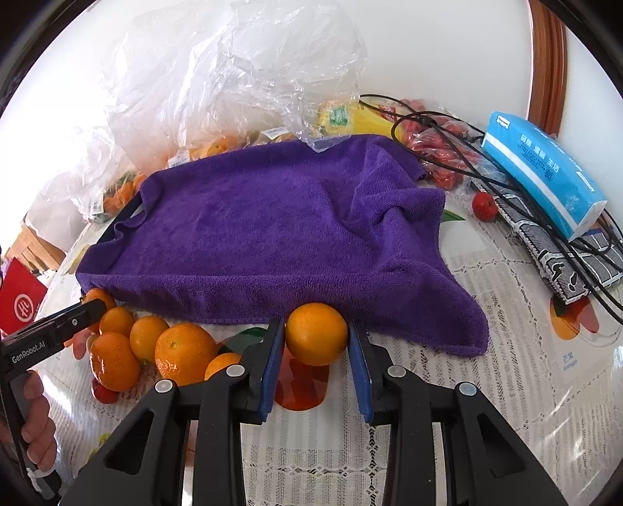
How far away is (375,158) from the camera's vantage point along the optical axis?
0.203m

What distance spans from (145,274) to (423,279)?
23.9 cm

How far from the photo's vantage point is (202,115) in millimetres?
240

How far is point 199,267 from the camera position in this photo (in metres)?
0.190

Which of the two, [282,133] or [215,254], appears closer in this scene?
[215,254]

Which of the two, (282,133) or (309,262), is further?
(282,133)

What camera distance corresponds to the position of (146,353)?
0.121 m

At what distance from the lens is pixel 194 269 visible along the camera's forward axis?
18.9 centimetres

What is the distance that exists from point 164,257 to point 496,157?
379mm

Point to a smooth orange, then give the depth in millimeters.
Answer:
[316,334], 103 millimeters

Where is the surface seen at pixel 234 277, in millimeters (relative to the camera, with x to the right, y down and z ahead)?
(-46, 7, 130)

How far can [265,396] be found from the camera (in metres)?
0.068

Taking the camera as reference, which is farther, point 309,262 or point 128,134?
point 128,134

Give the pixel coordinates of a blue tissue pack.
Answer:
(544, 175)

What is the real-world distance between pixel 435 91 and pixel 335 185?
0.287 meters

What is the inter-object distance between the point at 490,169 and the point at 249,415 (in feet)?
0.930

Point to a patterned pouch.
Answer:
(550, 252)

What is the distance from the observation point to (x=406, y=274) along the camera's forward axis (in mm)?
113

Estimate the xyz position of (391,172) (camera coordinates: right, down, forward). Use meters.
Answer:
(0.060, -0.074, 0.176)

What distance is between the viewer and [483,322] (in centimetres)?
11.4
